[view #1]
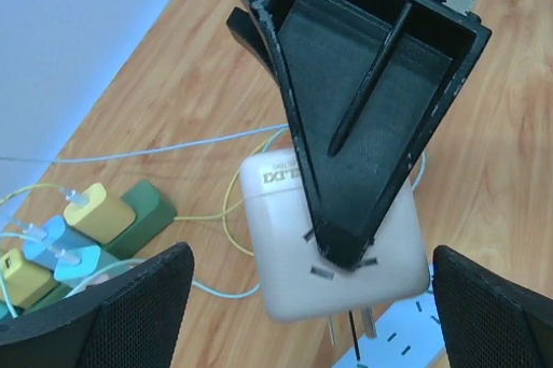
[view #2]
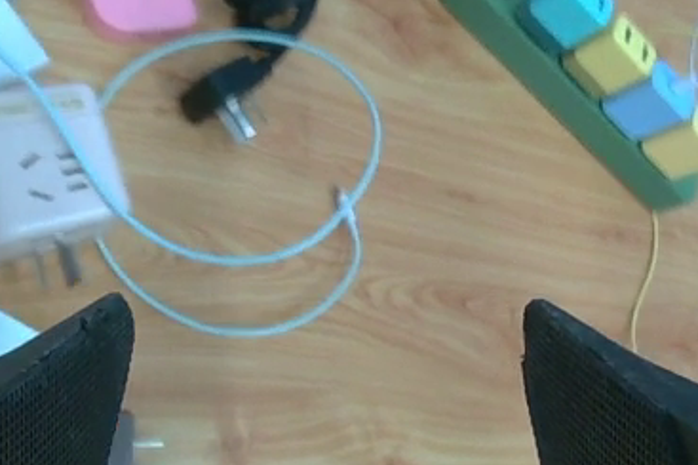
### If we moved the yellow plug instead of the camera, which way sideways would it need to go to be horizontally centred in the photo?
left

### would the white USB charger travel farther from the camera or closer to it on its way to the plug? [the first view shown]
farther

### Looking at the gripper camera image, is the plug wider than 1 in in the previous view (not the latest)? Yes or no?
yes

